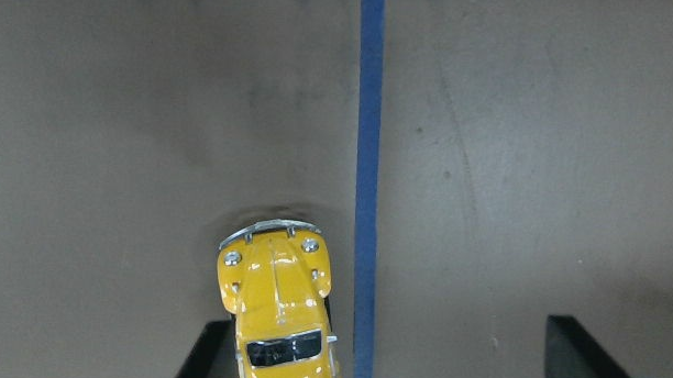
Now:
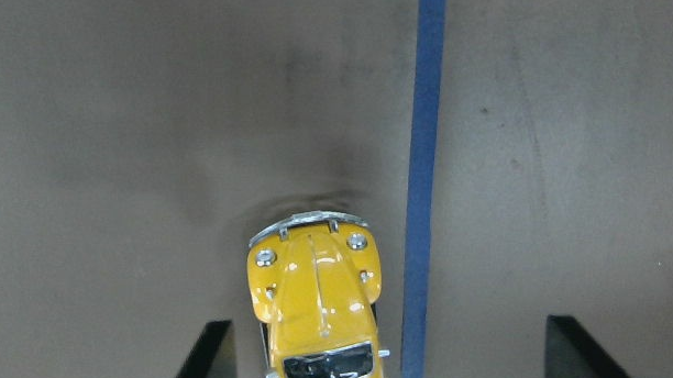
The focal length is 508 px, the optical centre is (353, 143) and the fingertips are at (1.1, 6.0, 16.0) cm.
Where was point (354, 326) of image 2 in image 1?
[307, 316]
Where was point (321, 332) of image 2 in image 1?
[278, 320]
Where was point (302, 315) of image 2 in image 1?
[262, 306]
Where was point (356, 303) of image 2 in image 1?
[309, 297]
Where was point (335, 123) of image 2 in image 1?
[292, 142]
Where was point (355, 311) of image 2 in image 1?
[308, 303]
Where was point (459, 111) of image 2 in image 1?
[397, 130]
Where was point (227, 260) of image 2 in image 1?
[199, 261]
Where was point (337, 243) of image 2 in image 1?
[293, 246]
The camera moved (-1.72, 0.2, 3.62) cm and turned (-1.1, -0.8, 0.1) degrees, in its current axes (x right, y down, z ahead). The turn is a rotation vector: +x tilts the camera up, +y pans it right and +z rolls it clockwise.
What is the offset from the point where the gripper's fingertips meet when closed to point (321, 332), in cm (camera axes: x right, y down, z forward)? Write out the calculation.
Same point in image 1: (278, 320)
Lens distortion: small
With the camera's turn undone = (278, 320) rotated by (1.1, 0.8, -0.1) degrees = (286, 309)
Parallax in x = 286 - 321 = -35 px
Pixels from centre = 286 - 353 = -67 px
Depth = (focal length * move right - pixels from centre * move ahead) / parallax = (508 * (-1.72) - (-67) * 3.62) / (-35) = (-873.76 - (-242.54)) / (-35) = -631.22 / (-35) = 18.0 cm
Right of the camera = (x - centre x) * depth / focal length = (321 - 353) * 18.0 / 508 = -1.1 cm
Down from the camera = (y - centre y) * depth / focal length = (332 - 143) * 18.0 / 508 = 6.7 cm
From the fingertips = (right, down, depth) - fingertips = (-1.1, 6.7, 18.0) - (1.1, 6.0, 16.0) = (-2.2, 0.7, 2.0) cm
Between the fingers? no
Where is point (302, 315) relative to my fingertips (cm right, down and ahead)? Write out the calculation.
Same point in image 1: (262, 306)
Lens distortion: small
With the camera's turn undone = (262, 306) rotated by (1.1, 0.8, -0.1) degrees = (270, 295)
Parallax in x = 270 - 302 = -32 px
Pixels from centre = 270 - 353 = -83 px
Depth = (focal length * move right - pixels from centre * move ahead) / parallax = (508 * (-1.72) - (-83) * 3.62) / (-32) = (-873.76 - (-300.46)) / (-32) = -573.3 / (-32) = 17.9 cm
Right of the camera = (x - centre x) * depth / focal length = (302 - 353) * 17.9 / 508 = -1.8 cm
Down from the camera = (y - centre y) * depth / focal length = (315 - 143) * 17.9 / 508 = 6.1 cm
From the fingertips = (right, down, depth) - fingertips = (-1.8, 6.1, 17.9) - (1.1, 6.0, 16.0) = (-2.9, 0.1, 1.9) cm
Between the fingers? no
